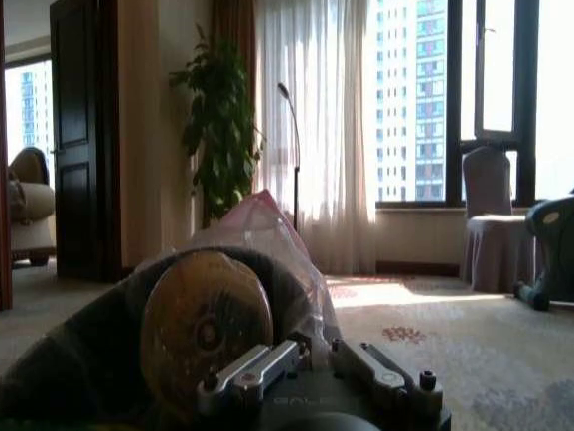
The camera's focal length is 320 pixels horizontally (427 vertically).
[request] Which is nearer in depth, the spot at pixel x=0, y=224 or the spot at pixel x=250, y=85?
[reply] spot at pixel x=0, y=224
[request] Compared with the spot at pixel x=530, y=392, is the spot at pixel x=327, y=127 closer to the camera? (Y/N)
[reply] N
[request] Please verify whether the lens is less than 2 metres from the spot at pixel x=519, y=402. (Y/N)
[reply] Y
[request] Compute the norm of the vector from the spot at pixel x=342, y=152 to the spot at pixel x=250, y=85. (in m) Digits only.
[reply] 1.15
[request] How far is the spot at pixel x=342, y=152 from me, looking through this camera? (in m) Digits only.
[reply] 3.20
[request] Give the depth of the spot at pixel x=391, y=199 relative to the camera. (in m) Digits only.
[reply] 3.26
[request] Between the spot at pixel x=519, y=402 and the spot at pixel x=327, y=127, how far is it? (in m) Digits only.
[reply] 2.57
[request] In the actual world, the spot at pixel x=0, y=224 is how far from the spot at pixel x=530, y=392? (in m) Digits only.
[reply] 2.74
